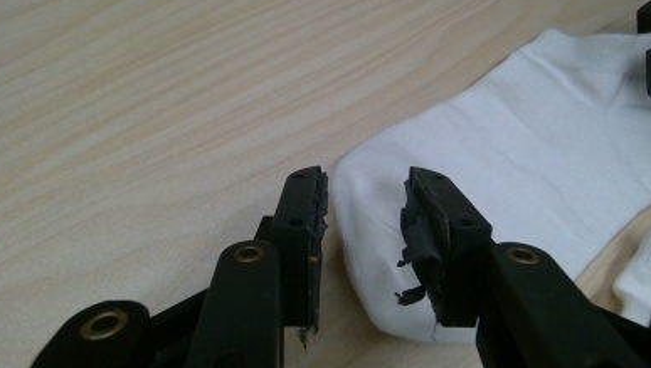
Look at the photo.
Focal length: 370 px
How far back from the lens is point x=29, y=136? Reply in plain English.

The estimated depth of point x=29, y=136 from the camera is 5.3 in.

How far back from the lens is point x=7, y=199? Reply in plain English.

The estimated depth of point x=7, y=199 from the camera is 4.8 in.

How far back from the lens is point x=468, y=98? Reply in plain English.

The estimated depth of point x=468, y=98 from the camera is 6.3 in.

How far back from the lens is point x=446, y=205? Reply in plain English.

The estimated depth of point x=446, y=205 from the camera is 3.2 in.

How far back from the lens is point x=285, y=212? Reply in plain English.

The estimated depth of point x=285, y=212 from the camera is 3.1 in.

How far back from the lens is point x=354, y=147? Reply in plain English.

The estimated depth of point x=354, y=147 from the camera is 5.7 in.

